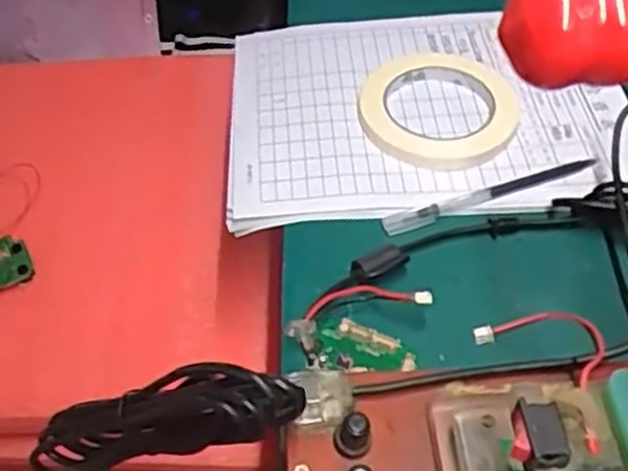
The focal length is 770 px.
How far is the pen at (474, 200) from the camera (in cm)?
52.5
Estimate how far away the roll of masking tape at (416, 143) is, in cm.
56.6
